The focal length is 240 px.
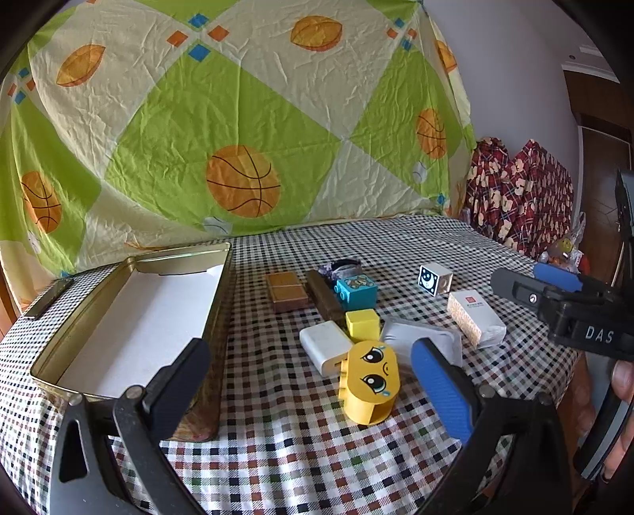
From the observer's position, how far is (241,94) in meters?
0.379

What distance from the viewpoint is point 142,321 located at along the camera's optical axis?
9.72 inches

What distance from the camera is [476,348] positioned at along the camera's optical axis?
0.647 ft

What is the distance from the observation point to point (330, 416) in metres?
0.156

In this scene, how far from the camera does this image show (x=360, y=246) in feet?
1.537

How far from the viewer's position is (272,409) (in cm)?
16.2

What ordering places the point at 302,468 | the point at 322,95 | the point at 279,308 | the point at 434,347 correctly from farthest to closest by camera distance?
1. the point at 322,95
2. the point at 279,308
3. the point at 302,468
4. the point at 434,347

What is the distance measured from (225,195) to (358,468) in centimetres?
48.7

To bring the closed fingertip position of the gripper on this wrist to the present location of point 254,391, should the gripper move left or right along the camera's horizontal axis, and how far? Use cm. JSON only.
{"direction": "left", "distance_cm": 4.5}

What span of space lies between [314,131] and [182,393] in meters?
0.531

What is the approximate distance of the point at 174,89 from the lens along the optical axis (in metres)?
0.320

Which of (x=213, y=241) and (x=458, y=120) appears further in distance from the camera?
(x=458, y=120)

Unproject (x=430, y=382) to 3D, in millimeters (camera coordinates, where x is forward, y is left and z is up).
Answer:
(86, -51, -47)

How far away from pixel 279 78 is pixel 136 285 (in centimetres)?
48.7

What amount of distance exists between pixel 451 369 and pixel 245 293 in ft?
0.923

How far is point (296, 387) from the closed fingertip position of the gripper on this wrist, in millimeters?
79

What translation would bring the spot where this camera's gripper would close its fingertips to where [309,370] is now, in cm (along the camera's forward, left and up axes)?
(6.9, 0.0, -5.2)

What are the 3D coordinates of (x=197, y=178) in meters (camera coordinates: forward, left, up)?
(0.422, 0.223, 0.185)

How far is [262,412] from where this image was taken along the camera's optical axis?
0.160 m

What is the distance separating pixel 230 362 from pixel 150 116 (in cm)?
46.9

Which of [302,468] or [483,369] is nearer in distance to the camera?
[302,468]

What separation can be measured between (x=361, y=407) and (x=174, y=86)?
574mm

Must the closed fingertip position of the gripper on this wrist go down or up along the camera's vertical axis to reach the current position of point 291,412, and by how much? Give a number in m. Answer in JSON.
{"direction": "down", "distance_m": 0.069}

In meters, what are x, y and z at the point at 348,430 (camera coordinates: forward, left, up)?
(0.143, -0.028, -0.113)

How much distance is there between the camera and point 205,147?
0.401 metres

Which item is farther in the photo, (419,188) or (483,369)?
(419,188)

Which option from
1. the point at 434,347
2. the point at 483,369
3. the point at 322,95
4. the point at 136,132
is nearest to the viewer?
the point at 434,347
